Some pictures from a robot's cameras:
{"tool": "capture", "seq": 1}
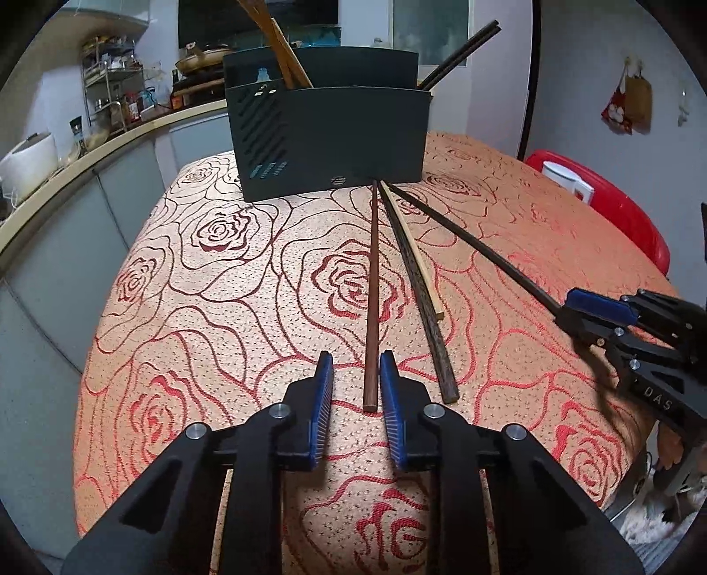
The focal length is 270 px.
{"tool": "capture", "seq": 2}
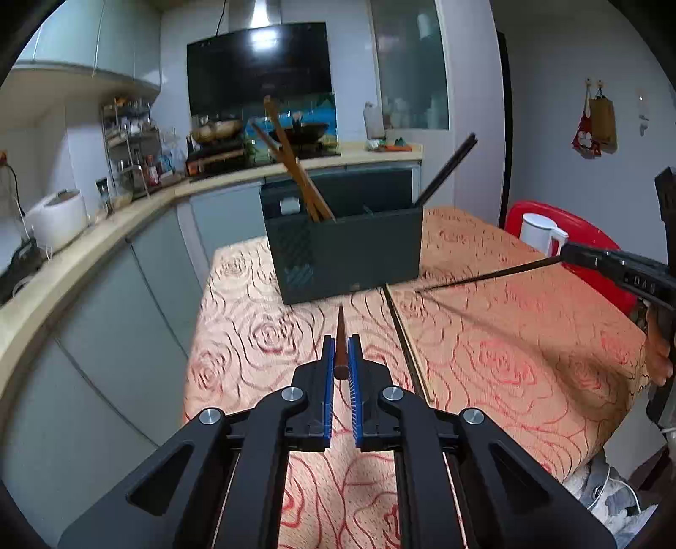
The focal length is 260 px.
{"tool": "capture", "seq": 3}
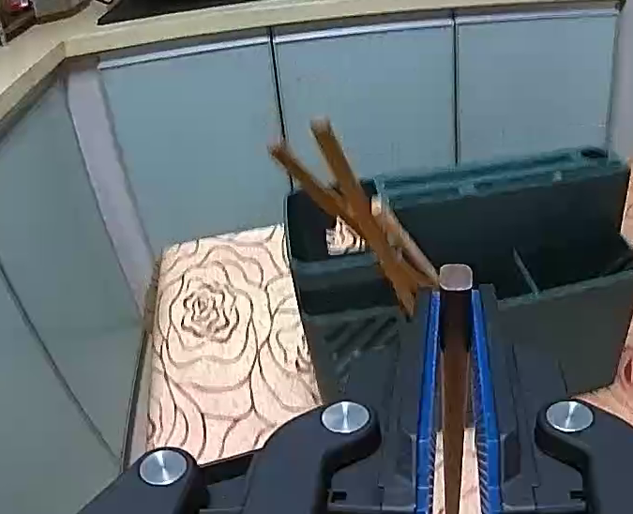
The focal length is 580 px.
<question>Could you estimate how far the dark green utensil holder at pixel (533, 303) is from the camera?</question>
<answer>~12.4 inches</answer>
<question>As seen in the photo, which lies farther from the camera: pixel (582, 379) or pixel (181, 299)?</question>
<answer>Pixel (181, 299)</answer>
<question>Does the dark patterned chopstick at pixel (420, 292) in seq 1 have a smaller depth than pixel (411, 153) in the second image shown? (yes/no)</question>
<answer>Yes</answer>
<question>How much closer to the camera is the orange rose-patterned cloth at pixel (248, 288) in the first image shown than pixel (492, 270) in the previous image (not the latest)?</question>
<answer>8.8 inches</answer>
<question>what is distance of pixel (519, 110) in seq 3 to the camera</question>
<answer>~46.3 inches</answer>
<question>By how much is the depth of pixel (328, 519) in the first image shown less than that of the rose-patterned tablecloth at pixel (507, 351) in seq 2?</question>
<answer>6.7 inches</answer>
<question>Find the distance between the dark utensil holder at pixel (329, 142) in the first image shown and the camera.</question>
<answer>~9.6 inches</answer>
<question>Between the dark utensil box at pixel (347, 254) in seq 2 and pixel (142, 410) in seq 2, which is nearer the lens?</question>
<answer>The dark utensil box at pixel (347, 254) in seq 2</answer>
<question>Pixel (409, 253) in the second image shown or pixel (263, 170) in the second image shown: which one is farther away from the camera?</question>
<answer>Pixel (263, 170) in the second image shown</answer>
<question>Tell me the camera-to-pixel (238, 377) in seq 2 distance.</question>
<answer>~10.3 inches</answer>
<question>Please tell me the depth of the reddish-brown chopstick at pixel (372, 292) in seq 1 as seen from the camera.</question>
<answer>~6.6 inches</answer>
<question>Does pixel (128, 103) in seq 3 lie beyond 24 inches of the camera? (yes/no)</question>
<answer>Yes</answer>
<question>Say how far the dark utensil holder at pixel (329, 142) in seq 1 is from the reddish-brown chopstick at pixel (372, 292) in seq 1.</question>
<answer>~6.9 inches</answer>
